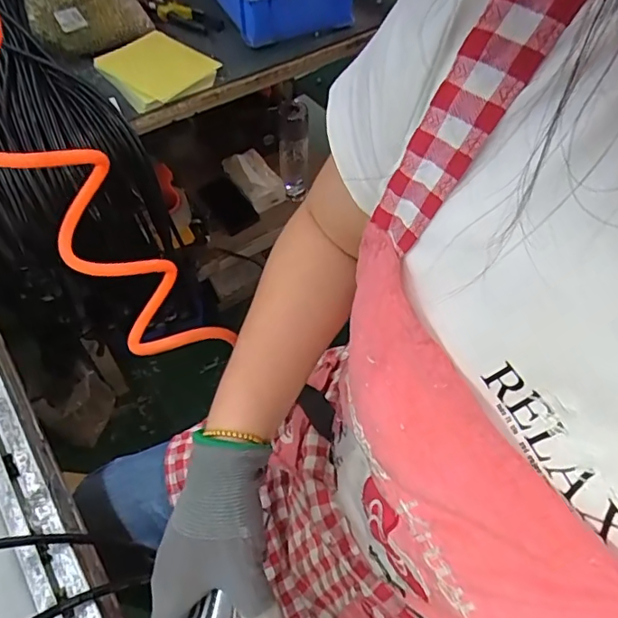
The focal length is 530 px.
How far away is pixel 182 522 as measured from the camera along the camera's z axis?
32.0cm

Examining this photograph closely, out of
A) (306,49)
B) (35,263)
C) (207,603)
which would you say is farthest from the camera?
(306,49)

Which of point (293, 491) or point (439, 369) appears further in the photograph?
point (293, 491)

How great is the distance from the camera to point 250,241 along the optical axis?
3.935 feet

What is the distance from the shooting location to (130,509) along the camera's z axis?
0.58 m

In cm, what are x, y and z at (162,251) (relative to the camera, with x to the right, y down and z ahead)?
(-30.4, -11.9, 109.5)

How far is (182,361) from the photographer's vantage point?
4.487ft

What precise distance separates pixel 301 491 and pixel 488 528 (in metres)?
0.27

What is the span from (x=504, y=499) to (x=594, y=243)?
114 millimetres

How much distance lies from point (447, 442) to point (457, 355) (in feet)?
0.14

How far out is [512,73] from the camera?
7.71 inches

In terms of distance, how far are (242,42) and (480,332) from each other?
2.787ft

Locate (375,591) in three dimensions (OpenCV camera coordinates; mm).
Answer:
(51, 216, 405)

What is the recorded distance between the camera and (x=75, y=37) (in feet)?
2.64

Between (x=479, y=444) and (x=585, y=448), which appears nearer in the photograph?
(x=585, y=448)

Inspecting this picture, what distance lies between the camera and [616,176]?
177 millimetres

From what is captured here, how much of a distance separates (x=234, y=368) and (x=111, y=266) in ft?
0.35

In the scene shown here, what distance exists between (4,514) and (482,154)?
47.4cm

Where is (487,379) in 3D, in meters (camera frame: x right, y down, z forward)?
(0.077, 0.030, 0.227)

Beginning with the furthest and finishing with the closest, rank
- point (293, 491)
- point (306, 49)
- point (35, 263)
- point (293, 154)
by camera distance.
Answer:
point (293, 154), point (306, 49), point (35, 263), point (293, 491)

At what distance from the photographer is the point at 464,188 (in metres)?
0.22

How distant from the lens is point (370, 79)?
0.28m

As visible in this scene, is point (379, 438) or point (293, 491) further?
point (293, 491)
